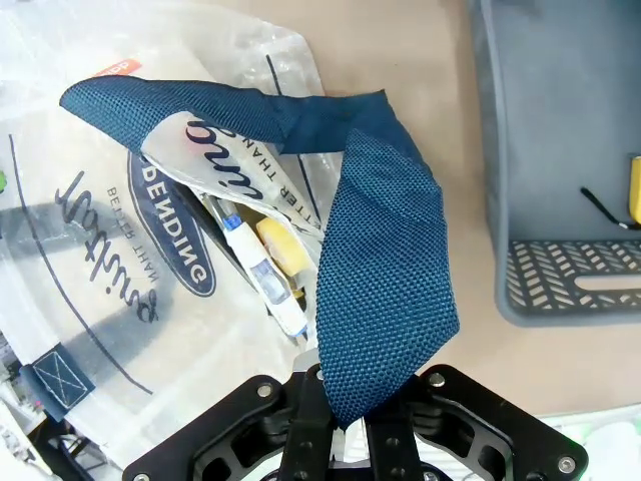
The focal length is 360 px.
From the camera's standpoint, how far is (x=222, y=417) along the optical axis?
9.0 cm

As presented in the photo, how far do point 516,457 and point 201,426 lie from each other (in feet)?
0.266

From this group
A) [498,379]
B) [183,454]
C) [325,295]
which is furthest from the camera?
[498,379]

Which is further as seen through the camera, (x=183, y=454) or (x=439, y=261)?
(x=439, y=261)

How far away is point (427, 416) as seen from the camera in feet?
0.318

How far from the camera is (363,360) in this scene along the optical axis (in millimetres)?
96

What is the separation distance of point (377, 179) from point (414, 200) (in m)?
0.015

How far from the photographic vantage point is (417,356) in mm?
97

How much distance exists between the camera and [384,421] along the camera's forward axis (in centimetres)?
8.6

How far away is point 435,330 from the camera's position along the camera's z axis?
0.100 metres

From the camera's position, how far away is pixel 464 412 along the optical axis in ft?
0.284

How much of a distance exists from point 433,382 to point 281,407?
0.045m

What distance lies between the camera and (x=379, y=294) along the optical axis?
103 millimetres

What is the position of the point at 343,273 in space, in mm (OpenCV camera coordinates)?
(6, 8, 107)

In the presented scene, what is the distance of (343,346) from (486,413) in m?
0.045

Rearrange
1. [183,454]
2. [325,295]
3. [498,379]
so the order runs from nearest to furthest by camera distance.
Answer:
[183,454]
[325,295]
[498,379]

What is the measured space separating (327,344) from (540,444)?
0.065 m

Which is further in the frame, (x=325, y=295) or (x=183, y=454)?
(x=325, y=295)

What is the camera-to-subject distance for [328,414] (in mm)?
89

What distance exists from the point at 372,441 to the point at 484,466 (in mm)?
39

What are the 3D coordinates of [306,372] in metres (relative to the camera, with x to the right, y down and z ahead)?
(-0.004, 0.039, 0.108)

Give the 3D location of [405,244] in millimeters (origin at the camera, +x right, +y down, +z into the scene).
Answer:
(26, -1, 111)

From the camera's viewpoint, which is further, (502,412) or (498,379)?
(498,379)
